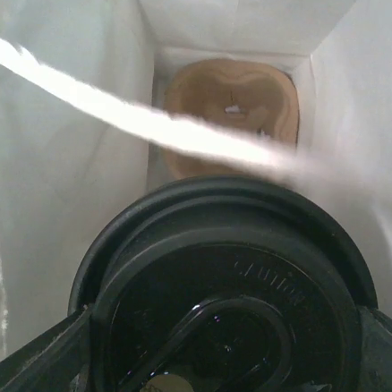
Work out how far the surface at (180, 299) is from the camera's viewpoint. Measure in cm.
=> 8.4
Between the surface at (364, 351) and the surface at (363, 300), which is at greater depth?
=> surface at (363, 300)
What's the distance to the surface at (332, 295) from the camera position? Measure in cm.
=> 8.1
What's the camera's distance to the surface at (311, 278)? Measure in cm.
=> 8.1
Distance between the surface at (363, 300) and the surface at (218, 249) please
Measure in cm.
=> 4.7
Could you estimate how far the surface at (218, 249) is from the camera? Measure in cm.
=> 8.1
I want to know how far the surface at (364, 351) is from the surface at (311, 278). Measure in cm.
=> 2.0
